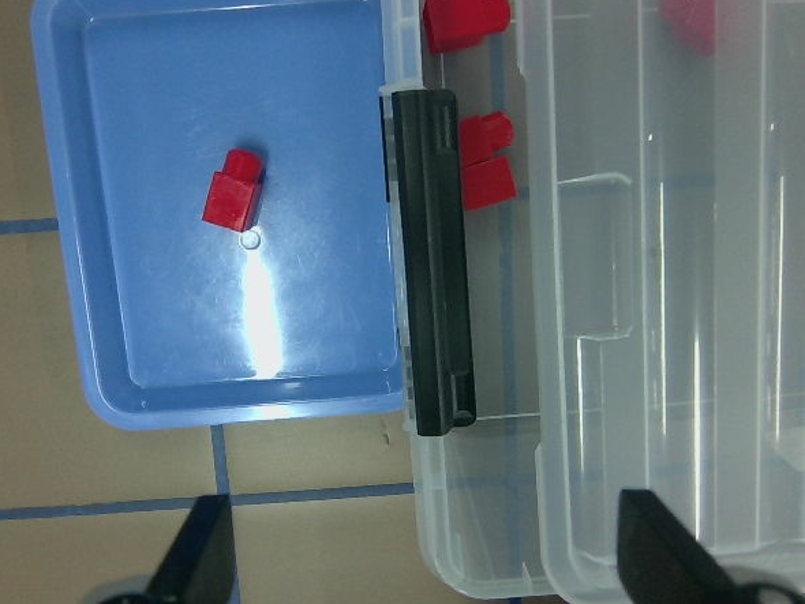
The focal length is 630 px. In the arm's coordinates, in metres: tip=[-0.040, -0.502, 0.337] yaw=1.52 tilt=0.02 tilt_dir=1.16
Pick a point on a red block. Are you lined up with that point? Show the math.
Red block: pixel (457, 17)
Going straight down, the gripper lands at: (381, 299)
Gap right in the image ≈ 0.056 m
Gap up in the image ≈ 0.201 m
Image right, in the arm's axes = (cos(yaw), sin(yaw)) = (cos(1.52), sin(1.52)) = (0.051, 0.999)
Image up, in the arm's axes = (-sin(yaw), cos(yaw)) = (-0.999, 0.051)
Move = gap right × image right + gap up × image up = 0.056 × (0.051, 0.999) + 0.201 × (-0.999, 0.051) = (-0.198, 0.066) m
Goal = tip + move = (-0.040, -0.502) + (-0.198, 0.066) = (-0.238, -0.436) m
Length of the move = √((-0.198)² + 0.066²) = 0.209 m
Lined up (within 0.02 m)? 0.209 ≥ 0.02, so no
